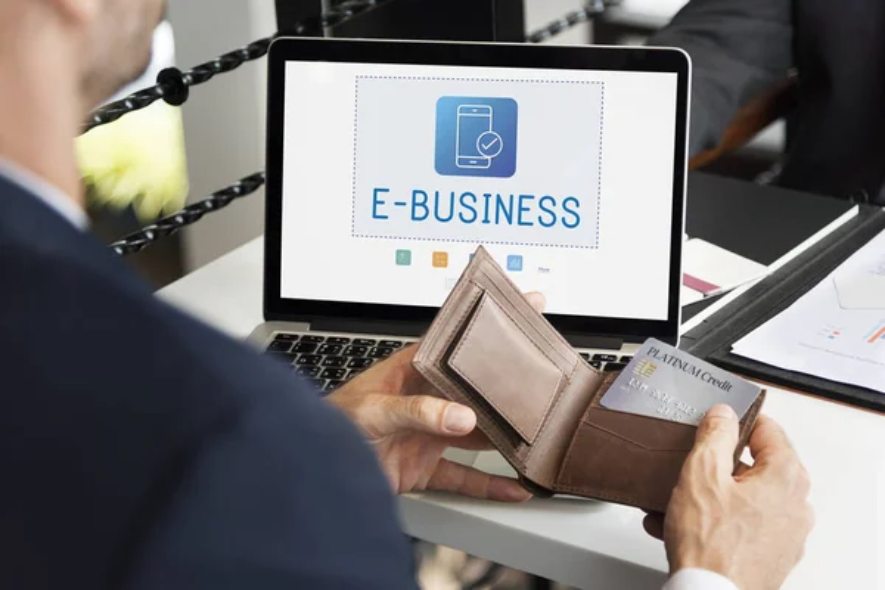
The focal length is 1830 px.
Q: What's the camera depth reading for the credit card seen at (676, 387)? Roughly is fine. Say it as you would aloud.
A: One hundred nineteen centimetres.
Q: The spot at pixel (428, 413) or the laptop seen at (465, 189): which one is nearer the camera?
A: The spot at pixel (428, 413).
Q: How far is the spot at pixel (723, 398) beyond the spot at pixel (152, 369) as seen from the camera? Roughly is fine. Say it as you would aloud.
A: Thirty-eight centimetres.
Q: What is the true 3D distance from the laptop keyboard seen at (366, 353) to the laptop seen at (465, 189)? Roughly is fine. Say it as you would aloud.
A: Fourteen centimetres.
Q: At what distance from the camera does the brown leather wallet seen at (549, 398) appear? Roughly is fine. Say it as you would aloud.
A: One hundred twenty centimetres.
Q: What is the depth value of the laptop keyboard seen at (366, 353)? Roughly is fine. Say it as you would aloud.
A: One hundred thirty-three centimetres.
Q: Please tell me the depth of the spot at pixel (596, 474) as seen from the camera. Roughly is fine. Say it as you would aloud.
A: One hundred seventeen centimetres.
